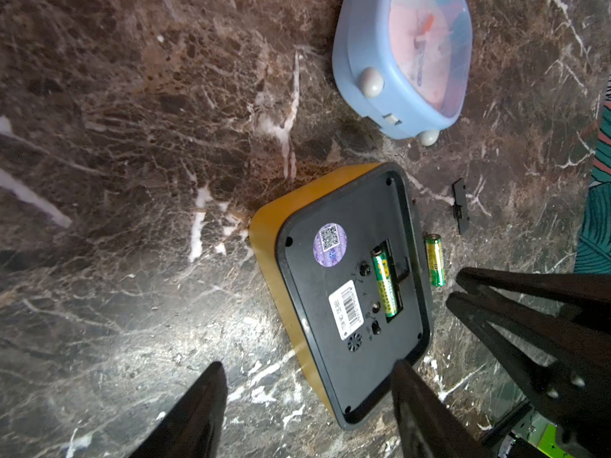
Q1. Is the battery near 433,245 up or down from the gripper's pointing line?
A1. In the tool frame, pointing straight at the battery near 433,245 requires the gripper to move down.

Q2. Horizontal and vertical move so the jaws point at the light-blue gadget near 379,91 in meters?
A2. 0.040 m right and 0.085 m up in the tool frame.

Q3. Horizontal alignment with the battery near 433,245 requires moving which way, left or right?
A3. The answer is right.

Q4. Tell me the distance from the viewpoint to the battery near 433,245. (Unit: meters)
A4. The depth is 0.243 m.

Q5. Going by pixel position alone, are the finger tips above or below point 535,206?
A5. The finger tips appear below point 535,206 in the camera image.

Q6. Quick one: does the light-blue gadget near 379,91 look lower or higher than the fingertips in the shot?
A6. In the shot, the light-blue gadget near 379,91 appears higher than the fingertips.

